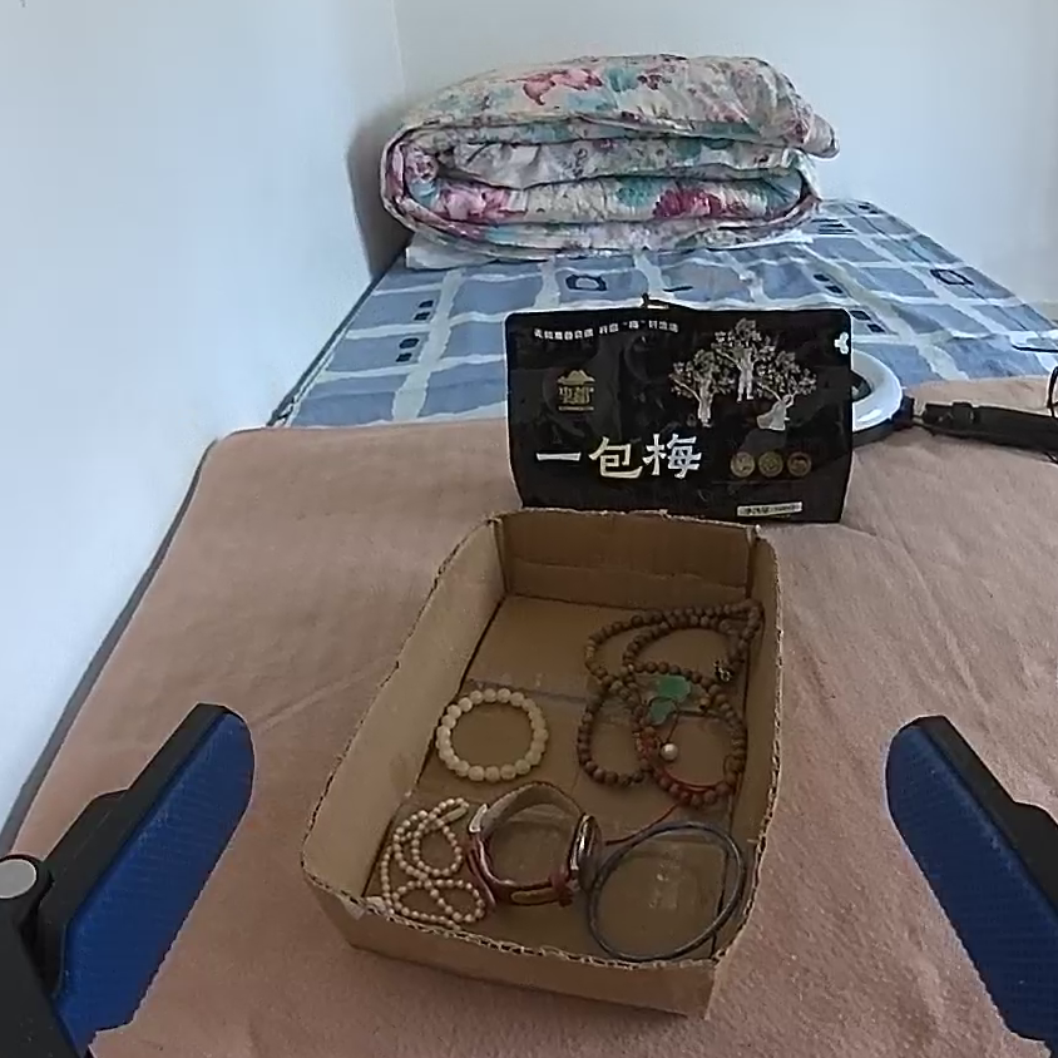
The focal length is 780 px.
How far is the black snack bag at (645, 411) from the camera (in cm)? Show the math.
Real span: about 23.3 cm
Opposite edges: (507, 408), (849, 416)
Span in the image = sqrt((849 - 507)^2 + (416 - 408)^2) = 342 px
Depth = focal length * real span / span in the image = 780 * 23.3 / 342 = 53.1 cm
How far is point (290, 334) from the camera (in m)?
0.876
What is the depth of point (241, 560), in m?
0.539
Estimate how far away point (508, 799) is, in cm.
33.1
